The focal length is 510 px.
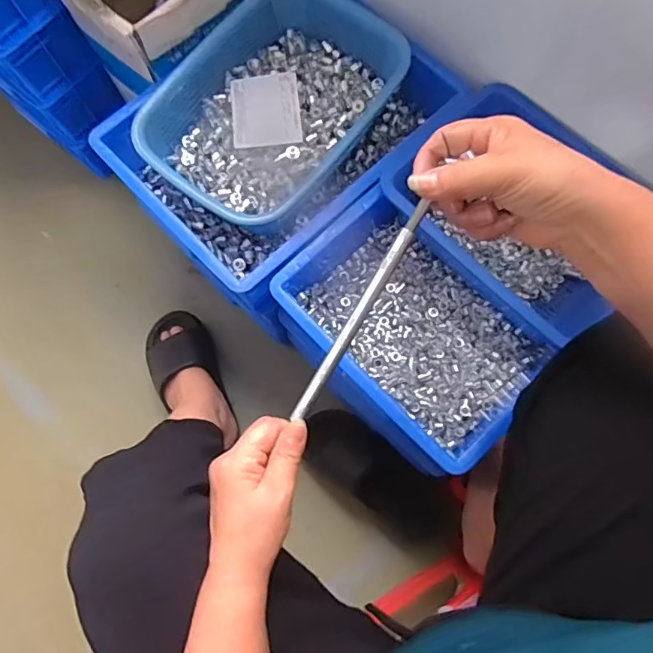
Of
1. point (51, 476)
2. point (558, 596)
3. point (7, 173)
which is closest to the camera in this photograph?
point (558, 596)

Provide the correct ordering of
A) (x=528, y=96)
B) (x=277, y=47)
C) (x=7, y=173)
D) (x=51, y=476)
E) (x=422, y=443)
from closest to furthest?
(x=422, y=443), (x=528, y=96), (x=277, y=47), (x=51, y=476), (x=7, y=173)

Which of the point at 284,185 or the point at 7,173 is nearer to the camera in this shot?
the point at 284,185

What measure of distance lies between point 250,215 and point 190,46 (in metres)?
0.25

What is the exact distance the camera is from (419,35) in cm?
68.5

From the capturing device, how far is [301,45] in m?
0.74

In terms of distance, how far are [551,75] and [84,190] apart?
2.782 ft

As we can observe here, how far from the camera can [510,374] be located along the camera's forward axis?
2.018ft

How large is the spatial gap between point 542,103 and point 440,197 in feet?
1.37

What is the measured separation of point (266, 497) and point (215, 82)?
1.921 ft

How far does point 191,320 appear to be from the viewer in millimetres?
864

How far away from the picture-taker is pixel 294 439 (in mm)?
390

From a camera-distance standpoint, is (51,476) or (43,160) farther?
(43,160)

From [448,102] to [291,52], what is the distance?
0.789 ft

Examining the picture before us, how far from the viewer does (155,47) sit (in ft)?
2.11

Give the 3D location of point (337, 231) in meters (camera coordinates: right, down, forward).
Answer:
(0.013, -0.115, 0.613)

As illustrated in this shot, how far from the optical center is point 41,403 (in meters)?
0.87

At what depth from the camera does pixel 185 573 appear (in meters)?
0.43

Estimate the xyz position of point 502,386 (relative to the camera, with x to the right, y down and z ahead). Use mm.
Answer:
(213, 72, 615)

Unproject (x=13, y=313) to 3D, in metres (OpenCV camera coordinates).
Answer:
(-0.554, -0.023, 0.898)

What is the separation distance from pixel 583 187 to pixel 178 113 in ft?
1.82

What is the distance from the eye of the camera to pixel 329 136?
679 millimetres

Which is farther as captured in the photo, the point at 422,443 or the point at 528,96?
the point at 528,96
